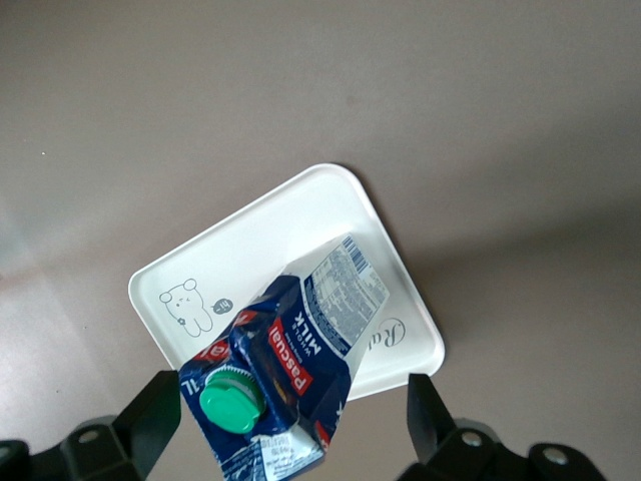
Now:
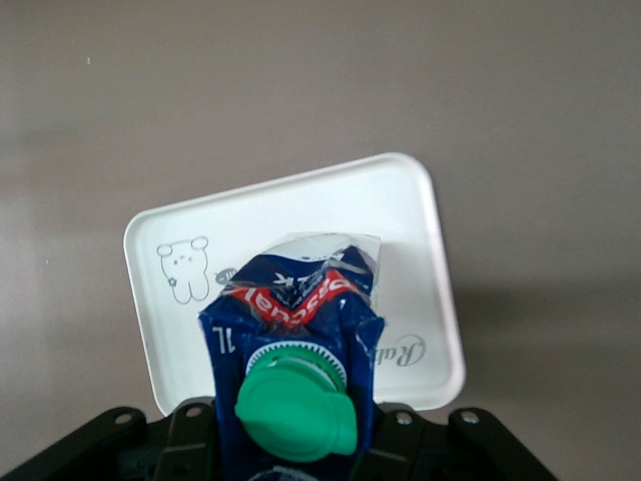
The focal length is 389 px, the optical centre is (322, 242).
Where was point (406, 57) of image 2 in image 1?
[301, 65]
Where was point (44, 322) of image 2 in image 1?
[101, 375]
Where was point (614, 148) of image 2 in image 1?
[526, 94]
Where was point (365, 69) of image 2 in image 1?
[269, 89]
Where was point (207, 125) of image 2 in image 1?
[157, 182]
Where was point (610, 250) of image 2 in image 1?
[549, 195]
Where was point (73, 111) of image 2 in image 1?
[50, 201]
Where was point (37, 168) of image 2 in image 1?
[45, 256]
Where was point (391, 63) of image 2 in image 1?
[290, 75]
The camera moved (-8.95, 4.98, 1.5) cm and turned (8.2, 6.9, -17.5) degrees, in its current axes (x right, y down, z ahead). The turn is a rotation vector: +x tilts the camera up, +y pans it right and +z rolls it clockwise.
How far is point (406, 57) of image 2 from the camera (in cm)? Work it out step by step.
In image 1: (301, 65)
Lens distortion: small
With the camera's turn undone = (301, 65) rotated by (-8.2, -6.9, 17.5) degrees = (300, 122)
Parallax in x = 300 − 406 = -106 px
Pixels from centre = 300 − 322 = -22 px
Depth = (focal length × move right − pixels from centre × move ahead) / parallax = (389 × (-8.95) − (-22) × 1.5) / (-106) = (-3481.55 − (-33)) / (-106) = -3448.55 / (-106) = 32.5 cm
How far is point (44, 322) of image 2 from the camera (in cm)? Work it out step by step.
In image 1: (101, 375)
Lens distortion: small
With the camera's turn undone = (101, 375) rotated by (-8.2, -6.9, 17.5) degrees = (-24, 362)
Parallax in x = -24 − 44 = -68 px
Pixels from centre = -24 − 322 = -346 px
Depth = (focal length × move right − pixels from centre × move ahead) / parallax = (389 × (-8.95) − (-346) × 1.5) / (-68) = (-3481.55 − (-519)) / (-68) = -2962.55 / (-68) = 43.6 cm
